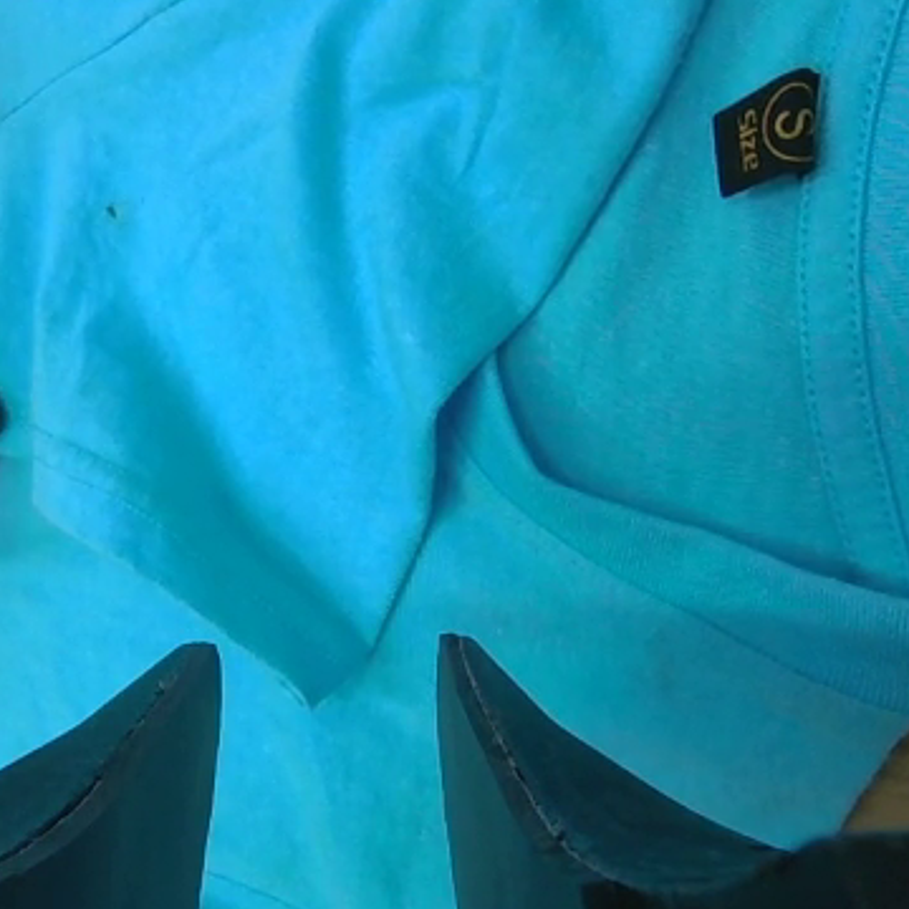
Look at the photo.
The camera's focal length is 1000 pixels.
With a tolerance of 40 mm, is the gripper pointed at the small black label at (768, 130)? Return a boolean.
false

How far does the TCP still need to travel forward to reach the level of the small black label at (768, 130)? Roughly is fine.
around 73 mm

